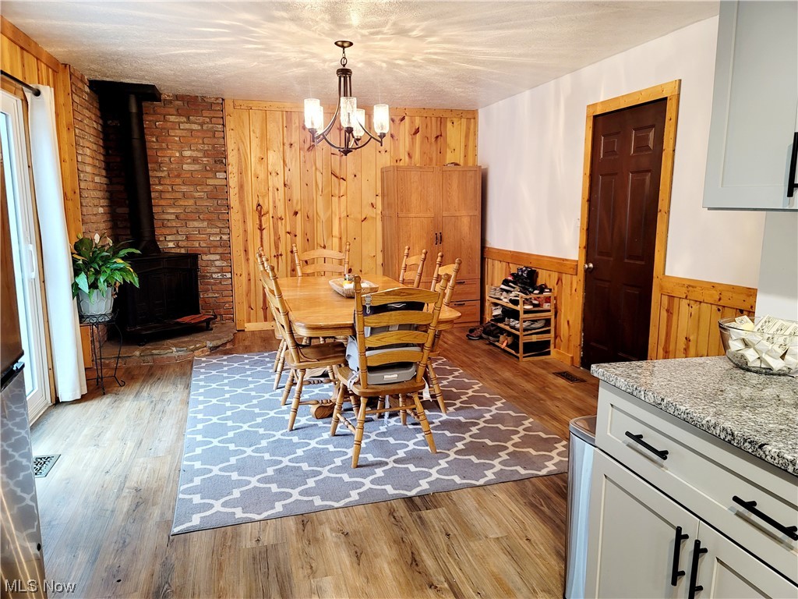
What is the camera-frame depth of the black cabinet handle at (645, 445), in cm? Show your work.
Edge pixels: (626, 431), (667, 457)
Actual span across the view ≈ 12.6 cm
Span in pixels = √((667 − 626)² + (457 − 431)²) = 49 px
Focal length ≈ 580 px
Distance from the camera = focal length × actual span / span in pixels = 580 × 12.6 / 49 = 149.1 cm
